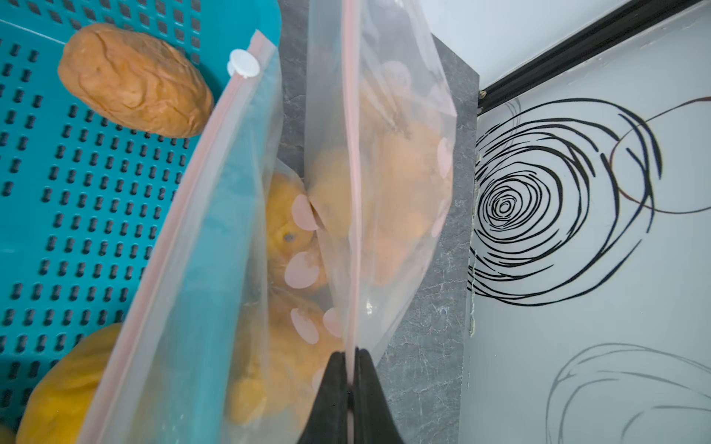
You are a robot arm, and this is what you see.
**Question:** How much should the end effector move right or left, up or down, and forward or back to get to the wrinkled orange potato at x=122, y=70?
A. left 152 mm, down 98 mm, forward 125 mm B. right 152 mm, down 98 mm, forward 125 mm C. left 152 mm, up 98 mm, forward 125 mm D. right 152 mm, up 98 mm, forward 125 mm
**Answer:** C. left 152 mm, up 98 mm, forward 125 mm

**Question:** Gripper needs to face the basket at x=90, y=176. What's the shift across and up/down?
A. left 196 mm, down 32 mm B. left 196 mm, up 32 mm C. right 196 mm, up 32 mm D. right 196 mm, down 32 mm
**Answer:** B. left 196 mm, up 32 mm

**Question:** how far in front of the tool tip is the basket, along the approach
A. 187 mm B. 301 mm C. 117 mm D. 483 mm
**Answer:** C. 117 mm

